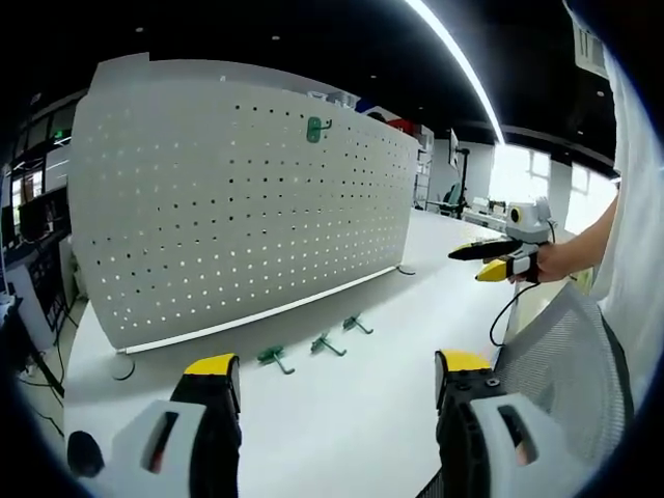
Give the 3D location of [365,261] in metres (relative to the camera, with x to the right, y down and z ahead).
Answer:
(0.071, 0.019, 0.515)

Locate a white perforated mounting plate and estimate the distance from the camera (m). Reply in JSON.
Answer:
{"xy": [239, 208], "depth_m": 0.278}

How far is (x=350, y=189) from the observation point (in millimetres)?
405

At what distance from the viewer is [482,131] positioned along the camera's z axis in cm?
373.6

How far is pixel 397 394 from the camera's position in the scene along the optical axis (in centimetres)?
23.2

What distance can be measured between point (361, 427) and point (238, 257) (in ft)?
0.918

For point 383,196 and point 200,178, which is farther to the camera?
point 383,196

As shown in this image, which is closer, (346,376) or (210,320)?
(346,376)

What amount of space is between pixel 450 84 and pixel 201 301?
4.037 meters

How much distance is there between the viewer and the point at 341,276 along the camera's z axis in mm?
473

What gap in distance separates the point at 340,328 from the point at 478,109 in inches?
188.32

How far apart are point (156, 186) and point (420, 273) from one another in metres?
0.641

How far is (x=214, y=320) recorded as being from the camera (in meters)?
0.299

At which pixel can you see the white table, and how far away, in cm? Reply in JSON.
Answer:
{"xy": [353, 415], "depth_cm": 20.4}

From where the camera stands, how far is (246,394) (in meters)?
0.212

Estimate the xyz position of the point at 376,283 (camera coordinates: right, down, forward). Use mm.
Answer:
(98, 72, 525)

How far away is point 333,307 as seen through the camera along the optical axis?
41.7 cm

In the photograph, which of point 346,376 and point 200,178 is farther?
point 346,376

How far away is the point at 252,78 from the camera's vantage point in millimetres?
2010
